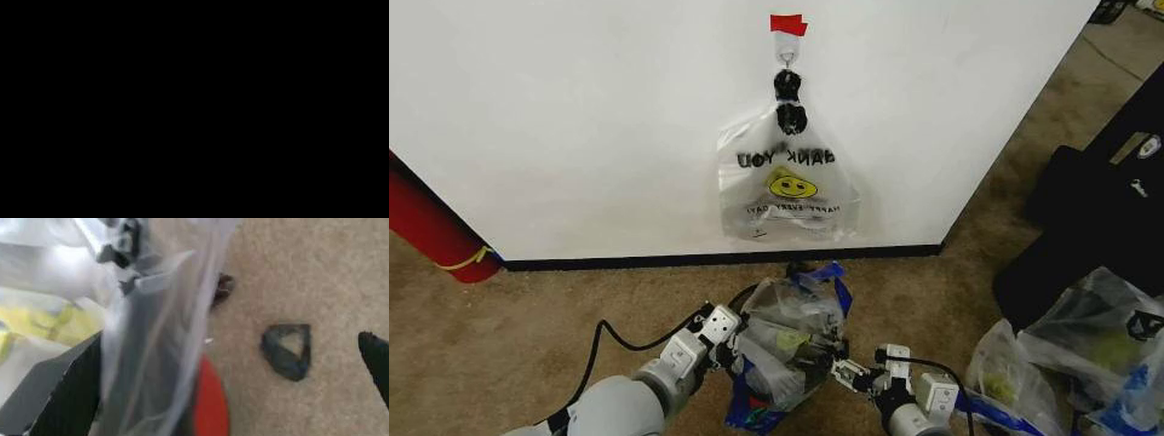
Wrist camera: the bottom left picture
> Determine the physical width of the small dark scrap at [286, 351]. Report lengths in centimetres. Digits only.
5.7
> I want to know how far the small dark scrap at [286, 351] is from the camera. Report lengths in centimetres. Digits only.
37.0
